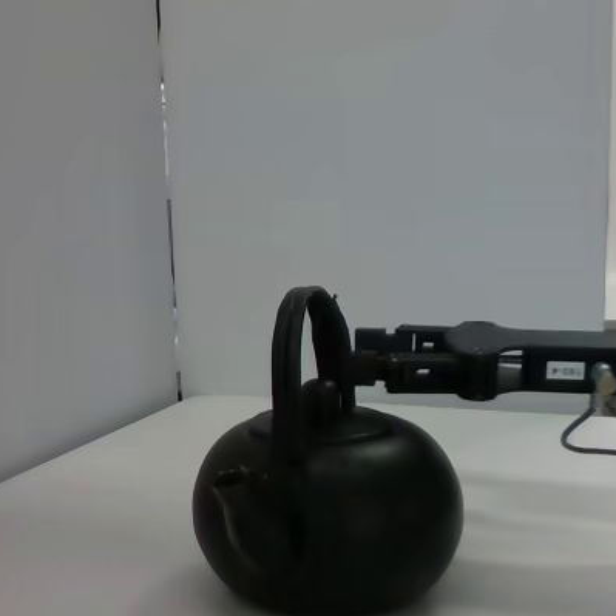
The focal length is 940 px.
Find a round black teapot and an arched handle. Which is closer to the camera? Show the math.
Round black teapot: at (328, 505), depth ≈ 42.0 cm
Arched handle: at (331, 332), depth ≈ 48.7 cm
Comparison: 42.0 < 48.7
Closer: round black teapot
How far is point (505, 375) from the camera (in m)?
0.471
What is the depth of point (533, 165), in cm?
78.6
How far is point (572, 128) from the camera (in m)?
0.767
